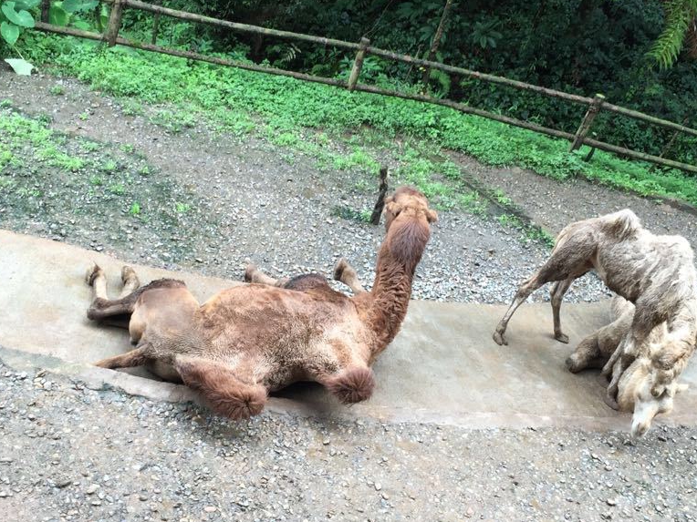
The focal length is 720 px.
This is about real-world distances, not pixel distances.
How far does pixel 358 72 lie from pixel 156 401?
292 inches

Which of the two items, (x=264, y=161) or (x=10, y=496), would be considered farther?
(x=264, y=161)

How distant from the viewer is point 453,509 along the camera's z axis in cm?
404

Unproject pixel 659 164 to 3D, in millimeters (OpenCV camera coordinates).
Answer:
(4852, -1510, 10970)

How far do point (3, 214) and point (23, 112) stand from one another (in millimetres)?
2329

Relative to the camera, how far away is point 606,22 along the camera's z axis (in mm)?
14545

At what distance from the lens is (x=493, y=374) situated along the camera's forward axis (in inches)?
205

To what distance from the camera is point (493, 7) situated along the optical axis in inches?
575

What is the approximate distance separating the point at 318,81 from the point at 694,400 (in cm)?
691

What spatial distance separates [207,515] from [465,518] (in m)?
1.43

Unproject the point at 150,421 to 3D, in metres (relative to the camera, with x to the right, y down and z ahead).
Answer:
(-1.07, 0.86, 3.92)

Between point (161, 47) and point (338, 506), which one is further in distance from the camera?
point (161, 47)

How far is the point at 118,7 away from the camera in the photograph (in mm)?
9461

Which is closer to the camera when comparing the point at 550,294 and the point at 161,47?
the point at 550,294

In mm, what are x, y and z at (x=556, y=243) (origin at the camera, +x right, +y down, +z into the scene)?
(1683, -141, 5711)

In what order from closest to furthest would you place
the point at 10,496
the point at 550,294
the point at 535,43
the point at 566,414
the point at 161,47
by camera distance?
the point at 10,496 < the point at 566,414 < the point at 550,294 < the point at 161,47 < the point at 535,43

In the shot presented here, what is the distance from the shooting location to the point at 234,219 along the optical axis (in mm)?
6640

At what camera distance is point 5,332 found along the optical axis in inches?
165

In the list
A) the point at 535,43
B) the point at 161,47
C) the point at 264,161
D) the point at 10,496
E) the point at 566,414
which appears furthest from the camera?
the point at 535,43

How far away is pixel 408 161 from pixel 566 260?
380 cm

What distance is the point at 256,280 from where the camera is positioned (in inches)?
206

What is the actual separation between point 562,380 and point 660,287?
3.35 ft

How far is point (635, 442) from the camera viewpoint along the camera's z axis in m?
4.93
